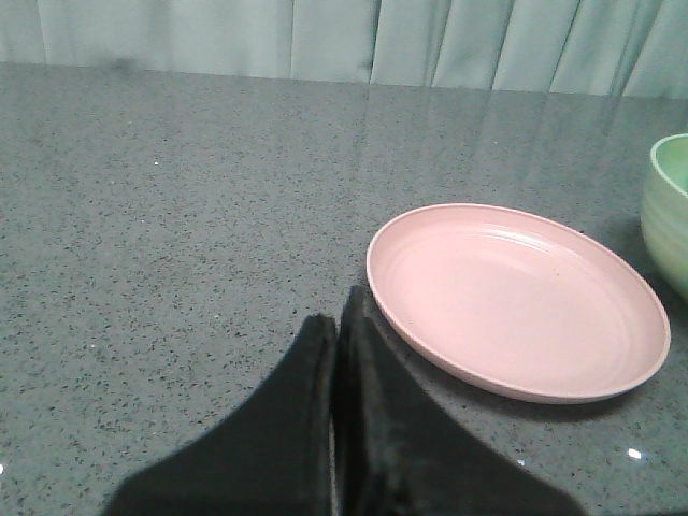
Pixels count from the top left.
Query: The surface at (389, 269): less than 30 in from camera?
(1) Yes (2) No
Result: (1) Yes
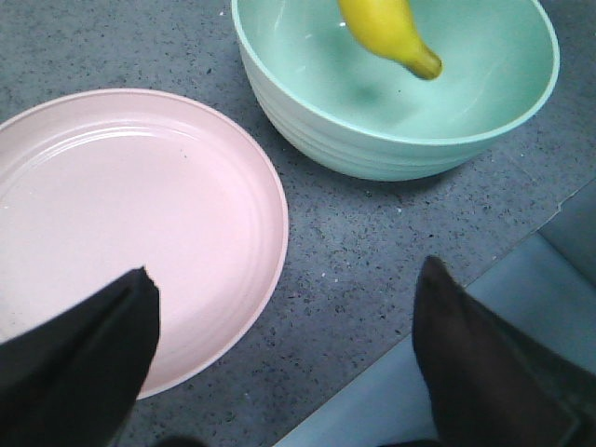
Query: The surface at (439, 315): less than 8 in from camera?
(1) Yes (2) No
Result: (1) Yes
